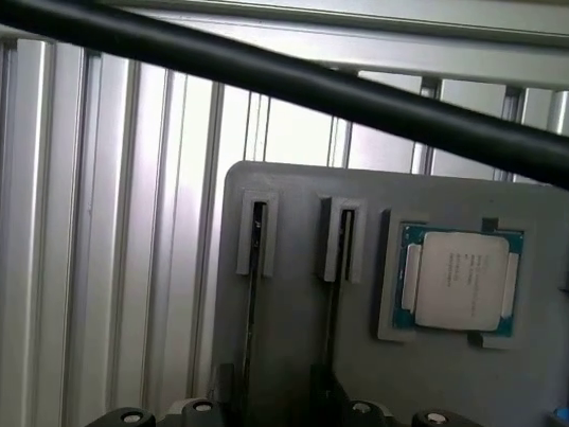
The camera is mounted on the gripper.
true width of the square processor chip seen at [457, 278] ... 5.2 cm.
